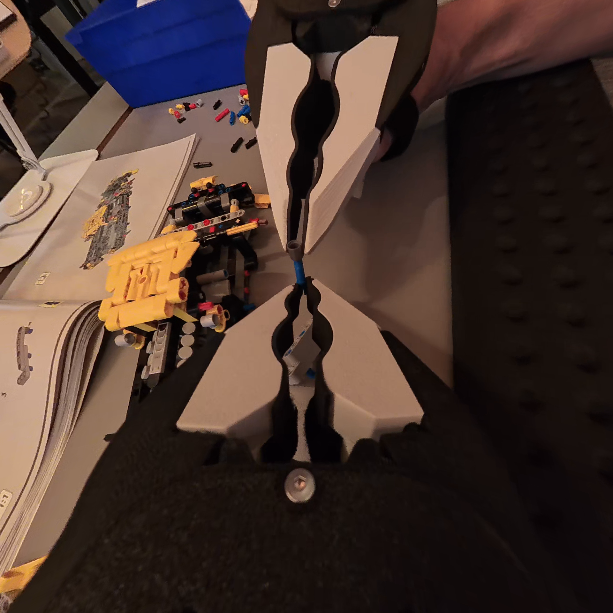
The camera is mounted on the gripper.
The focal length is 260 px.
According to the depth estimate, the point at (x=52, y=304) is 22 centimeters from the camera.
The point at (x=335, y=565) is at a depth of 4 centimeters.
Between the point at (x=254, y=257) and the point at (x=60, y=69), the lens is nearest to the point at (x=254, y=257).
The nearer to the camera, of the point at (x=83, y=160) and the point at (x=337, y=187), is the point at (x=337, y=187).
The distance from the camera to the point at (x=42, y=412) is 19 centimeters.
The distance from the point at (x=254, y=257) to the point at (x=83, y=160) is 42 centimeters.
